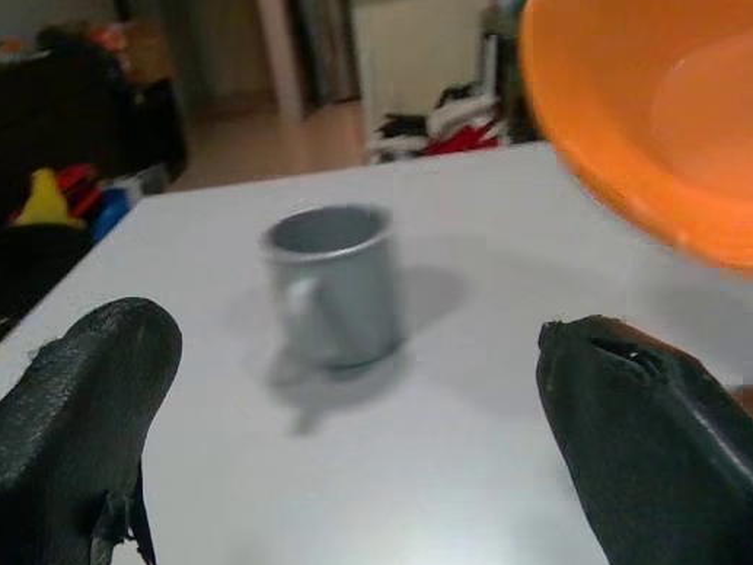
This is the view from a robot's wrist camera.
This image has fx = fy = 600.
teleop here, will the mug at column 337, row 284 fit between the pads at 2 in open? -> no
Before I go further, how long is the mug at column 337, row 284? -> Somewhere around 10.5 cm.
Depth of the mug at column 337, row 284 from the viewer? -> Close to 32.7 cm.
